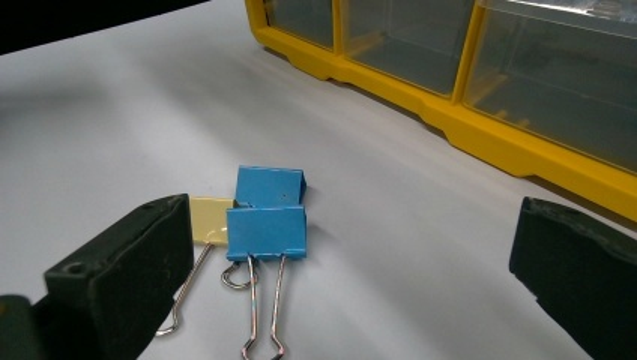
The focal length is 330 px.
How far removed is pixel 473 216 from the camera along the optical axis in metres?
0.189

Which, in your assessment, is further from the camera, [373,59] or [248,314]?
[373,59]

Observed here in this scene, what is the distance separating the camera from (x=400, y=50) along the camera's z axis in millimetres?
241

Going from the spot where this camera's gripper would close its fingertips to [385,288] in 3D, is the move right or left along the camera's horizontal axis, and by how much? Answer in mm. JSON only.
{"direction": "right", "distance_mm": 25}

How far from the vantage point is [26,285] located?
7.22 inches

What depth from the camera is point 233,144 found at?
0.847 ft

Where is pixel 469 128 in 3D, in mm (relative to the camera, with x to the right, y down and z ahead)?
(100, -34, 215)

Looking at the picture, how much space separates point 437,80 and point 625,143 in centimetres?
11.0

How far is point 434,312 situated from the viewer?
0.500 feet

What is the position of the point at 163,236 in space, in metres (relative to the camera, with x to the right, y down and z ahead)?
(-0.034, 0.012, 0.072)

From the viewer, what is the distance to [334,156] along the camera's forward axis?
0.778 ft

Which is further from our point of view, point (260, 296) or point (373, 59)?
point (373, 59)

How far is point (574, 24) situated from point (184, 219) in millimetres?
181

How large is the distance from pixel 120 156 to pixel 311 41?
7.90 inches

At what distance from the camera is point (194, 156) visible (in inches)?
9.95

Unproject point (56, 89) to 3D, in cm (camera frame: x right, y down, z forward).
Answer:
(-29.1, -10.1, 36.0)

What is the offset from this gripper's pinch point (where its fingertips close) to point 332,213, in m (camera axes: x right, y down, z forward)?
(0.000, 0.014, 0.088)

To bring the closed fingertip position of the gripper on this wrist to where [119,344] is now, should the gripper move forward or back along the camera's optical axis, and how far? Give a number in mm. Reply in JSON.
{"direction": "back", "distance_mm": 53}

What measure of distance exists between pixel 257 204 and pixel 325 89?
0.153 m

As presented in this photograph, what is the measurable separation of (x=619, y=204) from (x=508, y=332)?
3.76 inches

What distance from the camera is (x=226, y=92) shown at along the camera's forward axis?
321mm

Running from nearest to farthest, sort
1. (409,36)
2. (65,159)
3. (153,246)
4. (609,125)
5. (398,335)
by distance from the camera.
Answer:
(153,246) < (398,335) < (609,125) < (409,36) < (65,159)

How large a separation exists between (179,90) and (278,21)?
12.7cm

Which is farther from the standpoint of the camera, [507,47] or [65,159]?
[65,159]

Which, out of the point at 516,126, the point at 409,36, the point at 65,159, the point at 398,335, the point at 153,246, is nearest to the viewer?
the point at 153,246

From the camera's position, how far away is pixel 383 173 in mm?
220

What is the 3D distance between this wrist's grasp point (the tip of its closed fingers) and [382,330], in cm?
7.5
